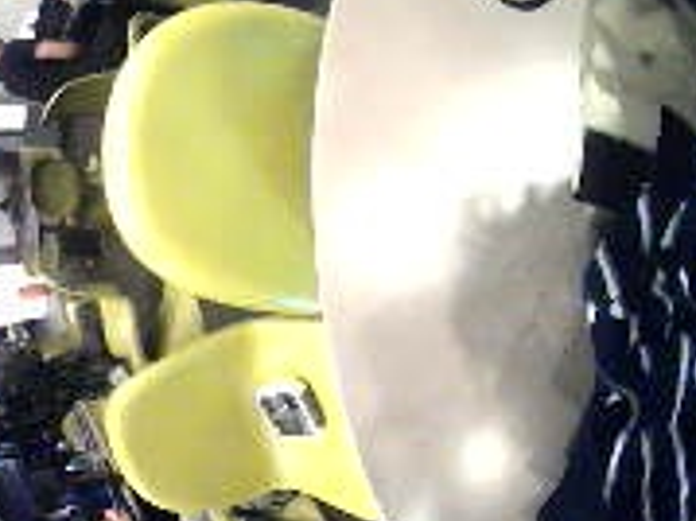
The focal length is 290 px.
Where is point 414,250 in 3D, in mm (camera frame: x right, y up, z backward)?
(42, 6, -189)

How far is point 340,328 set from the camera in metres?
0.217

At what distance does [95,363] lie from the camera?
206.0 cm

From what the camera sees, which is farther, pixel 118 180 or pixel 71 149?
pixel 71 149

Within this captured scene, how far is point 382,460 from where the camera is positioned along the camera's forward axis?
20.5cm

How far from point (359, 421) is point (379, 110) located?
22.7 centimetres

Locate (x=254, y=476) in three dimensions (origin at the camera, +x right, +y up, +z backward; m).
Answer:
(-0.211, -0.571, -0.619)

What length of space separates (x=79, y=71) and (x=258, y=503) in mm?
2347

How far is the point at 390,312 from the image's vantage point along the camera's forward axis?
0.651ft

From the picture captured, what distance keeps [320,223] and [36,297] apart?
6.961 meters

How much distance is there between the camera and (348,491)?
0.580 m

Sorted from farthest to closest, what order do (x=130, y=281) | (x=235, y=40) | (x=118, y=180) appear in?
(x=130, y=281), (x=235, y=40), (x=118, y=180)

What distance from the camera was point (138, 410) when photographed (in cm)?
44.0

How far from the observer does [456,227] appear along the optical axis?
0.579 ft

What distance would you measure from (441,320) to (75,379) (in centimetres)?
379.7

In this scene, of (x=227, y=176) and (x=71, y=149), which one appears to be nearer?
(x=227, y=176)

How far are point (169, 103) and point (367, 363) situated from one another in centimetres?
33.7

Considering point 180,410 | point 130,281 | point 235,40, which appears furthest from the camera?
point 130,281

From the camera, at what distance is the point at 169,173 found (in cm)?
27.5

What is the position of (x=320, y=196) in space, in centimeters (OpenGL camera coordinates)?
(-1.9, 4.8, -21.6)

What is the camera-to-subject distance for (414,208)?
0.187 metres

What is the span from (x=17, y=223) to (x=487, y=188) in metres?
6.414

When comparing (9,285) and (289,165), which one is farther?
(9,285)
